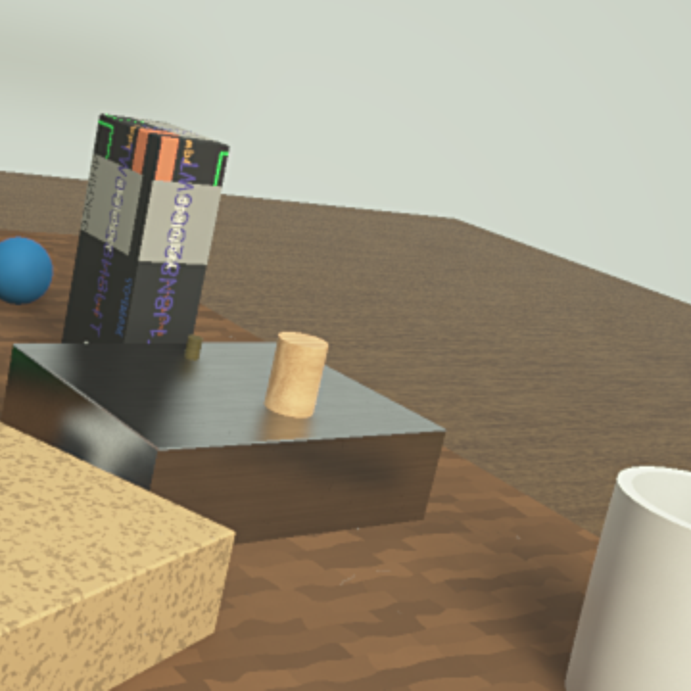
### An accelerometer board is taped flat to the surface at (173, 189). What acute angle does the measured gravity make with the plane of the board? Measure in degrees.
0

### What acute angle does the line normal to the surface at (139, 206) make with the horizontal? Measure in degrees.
1

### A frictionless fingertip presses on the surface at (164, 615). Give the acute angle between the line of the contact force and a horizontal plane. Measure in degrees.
0

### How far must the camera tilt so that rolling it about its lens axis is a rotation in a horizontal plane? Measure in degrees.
76

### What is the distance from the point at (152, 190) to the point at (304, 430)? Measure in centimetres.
12.9

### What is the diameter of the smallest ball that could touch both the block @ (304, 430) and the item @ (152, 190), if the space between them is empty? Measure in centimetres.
0.7

